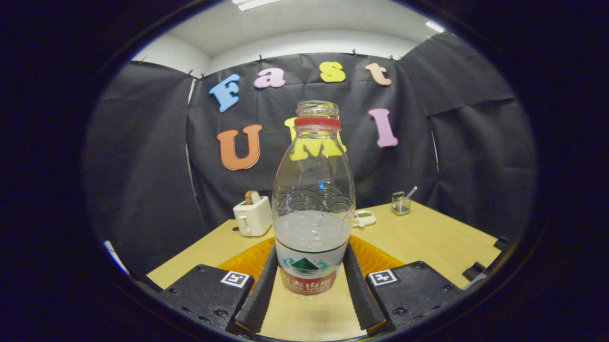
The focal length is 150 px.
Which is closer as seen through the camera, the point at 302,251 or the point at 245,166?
the point at 302,251

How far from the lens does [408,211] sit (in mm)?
615

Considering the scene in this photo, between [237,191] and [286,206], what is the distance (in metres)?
0.912

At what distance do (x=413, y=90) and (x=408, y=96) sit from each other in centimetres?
12.1

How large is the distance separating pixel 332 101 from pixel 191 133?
1.031 meters

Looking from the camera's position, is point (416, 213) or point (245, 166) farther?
point (245, 166)

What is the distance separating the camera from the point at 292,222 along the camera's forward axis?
0.091 metres

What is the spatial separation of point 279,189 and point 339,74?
120.7 cm

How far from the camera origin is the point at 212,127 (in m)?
0.877

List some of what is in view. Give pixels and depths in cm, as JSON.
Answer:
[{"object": "uncapped bottle", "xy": [314, 199], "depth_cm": 8.9}]

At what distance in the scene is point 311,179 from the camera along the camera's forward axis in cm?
9.0

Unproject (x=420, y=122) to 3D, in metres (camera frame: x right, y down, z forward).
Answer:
(0.814, -0.423, 0.835)

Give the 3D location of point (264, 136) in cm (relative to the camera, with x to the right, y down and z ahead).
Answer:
(-27.3, -26.1, 89.9)

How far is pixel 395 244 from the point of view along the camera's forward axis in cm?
39.3

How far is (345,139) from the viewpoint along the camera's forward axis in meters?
0.902

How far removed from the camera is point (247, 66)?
88.5cm

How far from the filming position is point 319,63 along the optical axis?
0.899 metres

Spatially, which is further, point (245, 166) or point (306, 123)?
point (245, 166)
